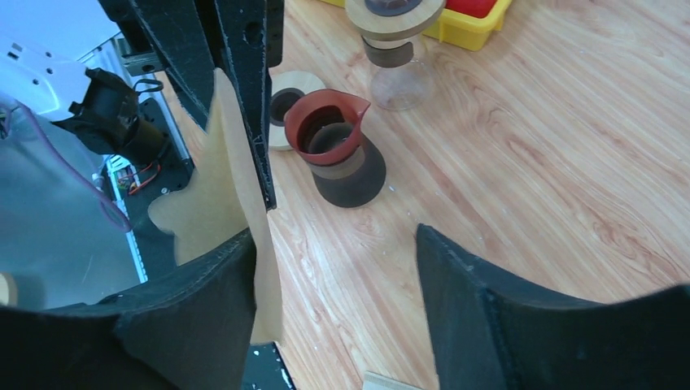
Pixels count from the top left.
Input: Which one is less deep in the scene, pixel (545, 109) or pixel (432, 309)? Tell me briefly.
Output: Pretty sure it's pixel (432, 309).
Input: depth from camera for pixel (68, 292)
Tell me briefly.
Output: 19.2 in.
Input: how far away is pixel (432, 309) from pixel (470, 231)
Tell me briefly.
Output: roughly 11.2 in
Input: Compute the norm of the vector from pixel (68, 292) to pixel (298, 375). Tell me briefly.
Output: That's roughly 14.2 in.
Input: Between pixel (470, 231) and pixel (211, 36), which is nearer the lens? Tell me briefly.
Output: Pixel (211, 36), by the look of it.
